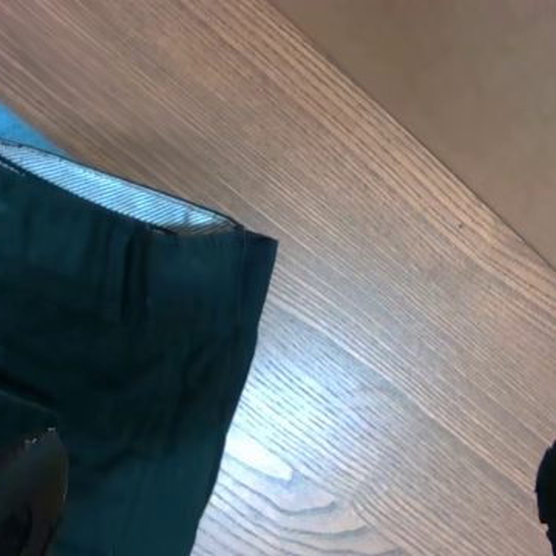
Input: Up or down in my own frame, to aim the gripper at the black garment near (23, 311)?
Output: You'd move down.
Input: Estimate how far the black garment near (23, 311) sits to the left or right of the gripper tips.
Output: Close to 13.6 cm to the left.
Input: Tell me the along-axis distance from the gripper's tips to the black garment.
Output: Something like 13.8 cm.
